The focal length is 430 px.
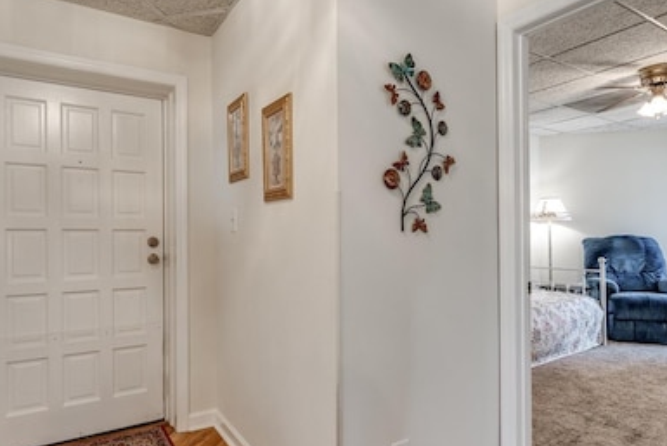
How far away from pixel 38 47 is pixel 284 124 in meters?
1.43

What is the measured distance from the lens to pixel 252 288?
205cm

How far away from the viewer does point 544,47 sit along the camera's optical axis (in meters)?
2.87

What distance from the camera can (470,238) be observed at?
5.77 feet

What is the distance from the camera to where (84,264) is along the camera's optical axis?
2.36 meters

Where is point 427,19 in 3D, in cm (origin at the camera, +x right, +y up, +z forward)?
(35, 76, 166)

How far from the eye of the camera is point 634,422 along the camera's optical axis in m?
2.56

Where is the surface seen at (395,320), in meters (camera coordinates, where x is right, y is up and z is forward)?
(0.22, -0.35, 1.53)

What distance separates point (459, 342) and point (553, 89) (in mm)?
2905

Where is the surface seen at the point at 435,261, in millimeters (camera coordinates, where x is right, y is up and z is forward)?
(391, -149, 1649)

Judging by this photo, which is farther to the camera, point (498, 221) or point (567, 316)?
point (567, 316)

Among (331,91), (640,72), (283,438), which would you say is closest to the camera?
(331,91)

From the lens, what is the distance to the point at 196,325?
252 centimetres

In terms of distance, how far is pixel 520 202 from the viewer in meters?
1.85

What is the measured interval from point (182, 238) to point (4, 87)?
1158 millimetres

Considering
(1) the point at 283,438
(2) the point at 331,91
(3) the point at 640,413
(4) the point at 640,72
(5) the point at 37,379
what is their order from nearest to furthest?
1. (2) the point at 331,91
2. (1) the point at 283,438
3. (5) the point at 37,379
4. (3) the point at 640,413
5. (4) the point at 640,72

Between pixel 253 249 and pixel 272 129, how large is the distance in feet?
1.87

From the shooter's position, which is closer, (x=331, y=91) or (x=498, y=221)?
(x=331, y=91)

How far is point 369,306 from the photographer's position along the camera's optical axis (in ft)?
4.84

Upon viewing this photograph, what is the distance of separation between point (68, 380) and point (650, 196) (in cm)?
617

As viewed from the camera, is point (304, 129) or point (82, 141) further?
point (82, 141)

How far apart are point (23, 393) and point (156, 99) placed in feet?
5.79

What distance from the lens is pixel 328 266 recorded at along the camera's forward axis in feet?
4.80
